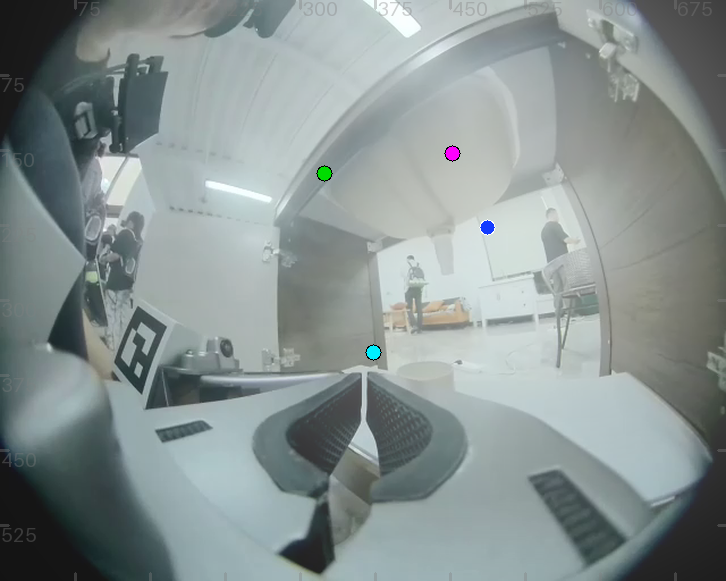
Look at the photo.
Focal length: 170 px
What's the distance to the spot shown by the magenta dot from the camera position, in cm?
Approximately 22.9 cm
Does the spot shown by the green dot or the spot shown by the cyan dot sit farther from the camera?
The spot shown by the cyan dot
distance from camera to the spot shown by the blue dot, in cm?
Approximately 320.6 cm
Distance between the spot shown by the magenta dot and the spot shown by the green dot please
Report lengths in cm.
Approximately 23.5 cm
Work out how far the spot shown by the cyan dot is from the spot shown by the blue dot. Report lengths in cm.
Approximately 407.1 cm
